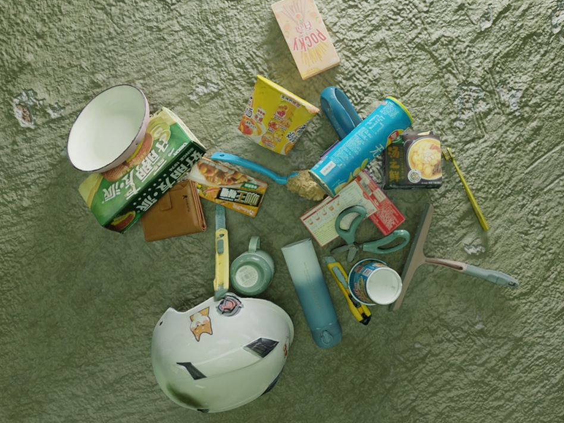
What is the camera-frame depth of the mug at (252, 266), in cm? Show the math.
Opposite edges: (252, 236), (252, 295)
Real size parallel to the image plane ≈ 11.8 cm
Size in pixels = 295 - 236 = 59 px
Focal length ≈ 550 px
Distance from the camera = focal length · real size / size in pixels = 550 · 11.8 / 59 = 110.0 cm
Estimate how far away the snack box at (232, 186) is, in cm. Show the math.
Opposite edges: (189, 172), (262, 201)
Real size parallel to the image plane ≈ 15.9 cm
Size in pixels = √((262 - 189)² + (201 - 172)²) = 79 px
Distance from the camera = focal length · real size / size in pixels = 550 · 15.9 / 79 = 110.7 cm
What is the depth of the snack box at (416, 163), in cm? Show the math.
Opposite edges: (383, 159), (442, 159)
Real size parallel to the image plane ≈ 11.8 cm
Size in pixels = 442 - 383 = 59 px
Distance from the camera = focal length · real size / size in pixels = 550 · 11.8 / 59 = 110.0 cm
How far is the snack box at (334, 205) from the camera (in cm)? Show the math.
Opposite edges: (310, 233), (377, 185)
Real size parallel to the image plane ≈ 16.3 cm
Size in pixels = √((377 - 310)² + (233 - 185)²) = 82 px
Distance from the camera = focal length · real size / size in pixels = 550 · 16.3 / 82 = 109.3 cm
